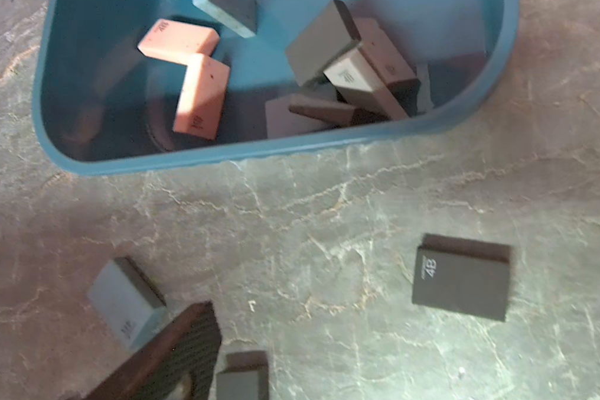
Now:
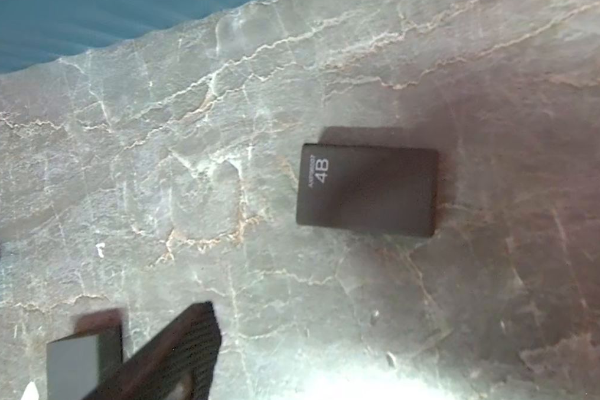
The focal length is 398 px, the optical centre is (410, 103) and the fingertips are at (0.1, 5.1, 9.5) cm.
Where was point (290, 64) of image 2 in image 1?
[403, 185]
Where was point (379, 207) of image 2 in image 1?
[470, 296]
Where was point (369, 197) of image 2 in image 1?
[463, 289]
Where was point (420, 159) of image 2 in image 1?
[499, 267]
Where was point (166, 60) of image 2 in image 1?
[307, 169]
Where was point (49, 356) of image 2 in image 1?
[218, 385]
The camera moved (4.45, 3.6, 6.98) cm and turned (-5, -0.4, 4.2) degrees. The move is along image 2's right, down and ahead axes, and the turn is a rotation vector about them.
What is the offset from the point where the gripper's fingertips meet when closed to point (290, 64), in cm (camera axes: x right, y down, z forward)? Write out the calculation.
In image 1: (403, 185)
Lens distortion: small
Without the rotation = (403, 185) rotated by (5, 0.4, -4.2) degrees = (411, 150)
Shift in x = 411 − 290 = 121 px
Pixels from centre = 411 − 410 = 1 px
Depth = (focal length × move right − pixels from centre × move ahead) ÷ shift = (398 × 4.45 − 1 × 6.98) ÷ 121 = (1771.1 − 6.98) ÷ 121 = 1764.12 ÷ 121 = 14.6 cm
Right of the camera = (x − centre x) × depth ÷ focal length = (290 − 410) × 14.6 ÷ 398 = -4.4 cm
Down from the camera = (y − centre y) × depth ÷ focal length = (64 − 103) × 14.6 ÷ 398 = -1.4 cm
From the fingertips = (right, down, depth) − fingertips = (-4.4, -1.4, 14.6) − (0.1, 5.1, 9.5) = (-4.5, -6.5, 5.1) cm
Would the fingertips close on that exact spot? no
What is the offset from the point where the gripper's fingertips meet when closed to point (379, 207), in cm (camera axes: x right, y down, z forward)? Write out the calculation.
In image 1: (470, 296)
Lens distortion: small
Without the rotation = (470, 296) rotated by (5, 0.4, -4.2) degrees = (483, 250)
Shift in x = 483 − 379 = 104 px
Pixels from centre = 483 − 410 = 73 px
Depth = (focal length × move right − pixels from centre × move ahead) ÷ shift = (398 × 4.45 − 73 × 6.98) ÷ 104 = (1771.1 − 509.54) ÷ 104 = 1261.56 ÷ 104 = 12.1 cm
Right of the camera ≈ -0.9 cm
Down from the camera ≈ 2.9 cm
From the fingertips = (right, down, depth) − fingertips = (-0.9, 2.9, 12.1) − (0.1, 5.1, 9.5) = (-1.0, -2.2, 2.6) cm
Would the fingertips close on that exact spot? no
